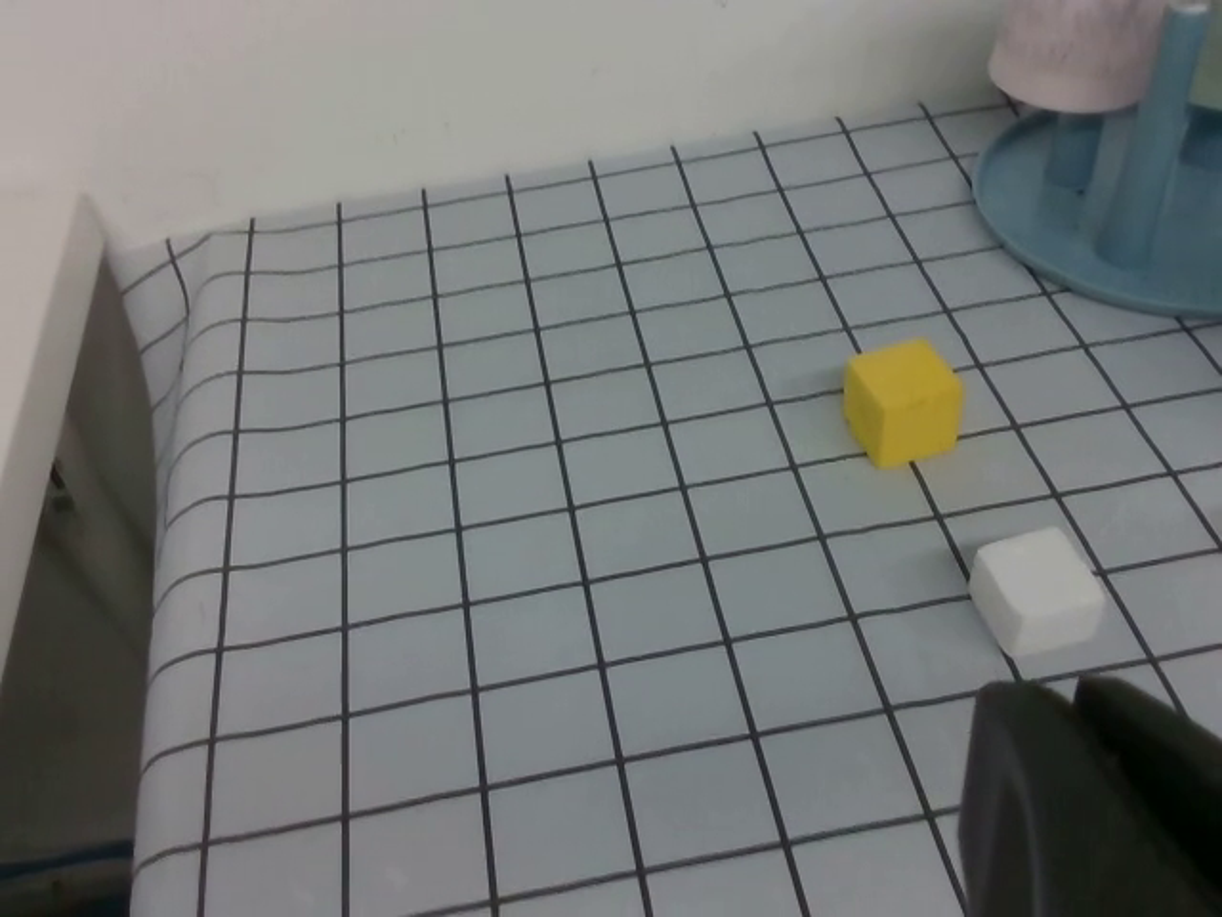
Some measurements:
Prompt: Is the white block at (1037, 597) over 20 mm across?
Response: Yes.

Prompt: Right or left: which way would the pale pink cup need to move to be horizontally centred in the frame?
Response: left

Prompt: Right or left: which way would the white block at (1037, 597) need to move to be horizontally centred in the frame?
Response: left

